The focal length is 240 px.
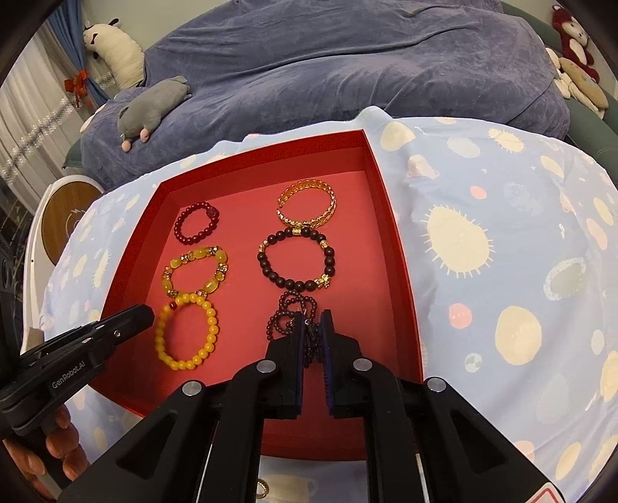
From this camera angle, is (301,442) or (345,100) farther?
(345,100)

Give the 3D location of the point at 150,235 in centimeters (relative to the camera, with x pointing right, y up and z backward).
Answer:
(-17.8, 2.8, -22.2)

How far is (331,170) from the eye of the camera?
0.768ft

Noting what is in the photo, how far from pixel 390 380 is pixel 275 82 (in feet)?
2.865

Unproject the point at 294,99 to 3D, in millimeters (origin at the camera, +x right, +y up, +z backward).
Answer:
(-50, 494, -618)

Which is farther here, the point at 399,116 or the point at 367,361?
the point at 399,116

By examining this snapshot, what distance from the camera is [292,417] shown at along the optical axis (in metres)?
0.066

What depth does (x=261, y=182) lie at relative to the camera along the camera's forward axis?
0.249 meters

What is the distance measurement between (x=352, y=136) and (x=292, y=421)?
236 millimetres

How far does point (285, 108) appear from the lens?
2.086 ft

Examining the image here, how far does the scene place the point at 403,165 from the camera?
0.708 ft

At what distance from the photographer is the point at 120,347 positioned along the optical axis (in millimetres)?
160

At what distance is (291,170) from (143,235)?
175 mm

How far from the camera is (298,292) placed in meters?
0.176

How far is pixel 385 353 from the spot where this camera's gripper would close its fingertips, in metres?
0.053

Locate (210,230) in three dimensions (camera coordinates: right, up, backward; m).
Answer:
(-0.104, 0.031, -0.234)

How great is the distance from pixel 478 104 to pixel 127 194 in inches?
39.20

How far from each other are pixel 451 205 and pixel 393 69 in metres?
0.683

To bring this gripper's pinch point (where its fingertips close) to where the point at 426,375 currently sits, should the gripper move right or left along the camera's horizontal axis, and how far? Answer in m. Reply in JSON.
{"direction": "right", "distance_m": 0.071}

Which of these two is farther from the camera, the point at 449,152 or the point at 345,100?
the point at 345,100

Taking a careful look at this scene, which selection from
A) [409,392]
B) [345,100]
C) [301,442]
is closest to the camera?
[409,392]

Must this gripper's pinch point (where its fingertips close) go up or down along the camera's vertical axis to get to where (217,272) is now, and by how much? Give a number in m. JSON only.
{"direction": "up", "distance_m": 0.026}

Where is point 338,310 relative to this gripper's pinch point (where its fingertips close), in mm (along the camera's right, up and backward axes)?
(18, 2, -33)

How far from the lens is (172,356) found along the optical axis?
168mm

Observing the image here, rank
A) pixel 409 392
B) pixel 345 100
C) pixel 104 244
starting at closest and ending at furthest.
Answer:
pixel 409 392, pixel 104 244, pixel 345 100

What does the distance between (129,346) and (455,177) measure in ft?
1.214

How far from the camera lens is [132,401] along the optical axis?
0.481 feet
